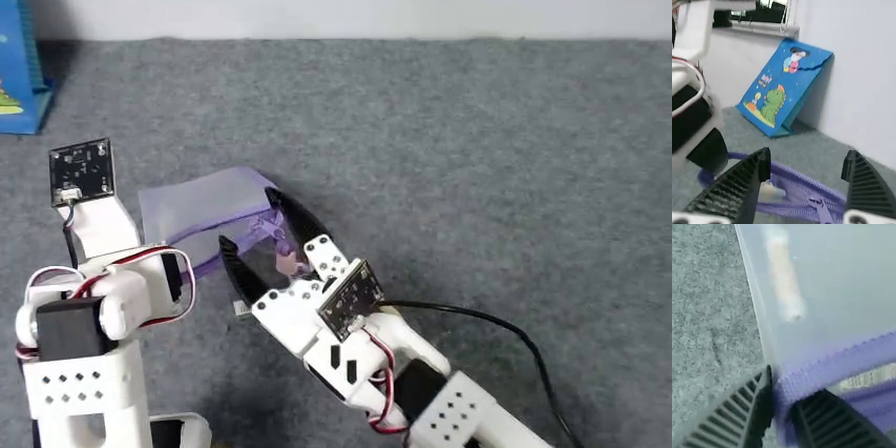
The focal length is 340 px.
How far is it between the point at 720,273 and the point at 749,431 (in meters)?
0.185

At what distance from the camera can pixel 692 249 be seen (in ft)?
0.854

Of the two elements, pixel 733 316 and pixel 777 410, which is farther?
pixel 733 316

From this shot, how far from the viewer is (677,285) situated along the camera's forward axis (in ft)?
0.846

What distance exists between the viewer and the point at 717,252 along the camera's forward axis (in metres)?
0.261

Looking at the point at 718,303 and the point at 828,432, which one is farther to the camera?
the point at 718,303

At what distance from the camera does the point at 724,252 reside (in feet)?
0.858

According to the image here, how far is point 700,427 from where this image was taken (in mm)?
97

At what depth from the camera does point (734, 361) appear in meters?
0.256

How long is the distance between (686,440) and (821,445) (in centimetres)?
3.6

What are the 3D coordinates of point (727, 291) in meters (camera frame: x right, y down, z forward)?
(-0.043, -0.034, 0.259)

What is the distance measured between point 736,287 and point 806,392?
0.543 feet

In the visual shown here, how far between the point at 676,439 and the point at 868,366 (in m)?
0.058

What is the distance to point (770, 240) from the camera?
22.4 cm

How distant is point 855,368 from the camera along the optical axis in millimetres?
105

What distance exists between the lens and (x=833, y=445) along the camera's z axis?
90 millimetres

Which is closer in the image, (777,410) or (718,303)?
(777,410)

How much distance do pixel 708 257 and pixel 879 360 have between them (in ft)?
0.628

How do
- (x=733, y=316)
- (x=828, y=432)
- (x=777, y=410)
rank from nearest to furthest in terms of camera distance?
(x=828, y=432) → (x=777, y=410) → (x=733, y=316)

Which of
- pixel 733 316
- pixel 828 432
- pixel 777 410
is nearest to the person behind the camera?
pixel 828 432

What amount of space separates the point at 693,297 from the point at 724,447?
0.186 metres

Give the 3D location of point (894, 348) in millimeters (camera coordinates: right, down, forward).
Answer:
(35, 4, 105)

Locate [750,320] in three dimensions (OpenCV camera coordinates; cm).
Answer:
(-2.5, -1.2, 25.9)
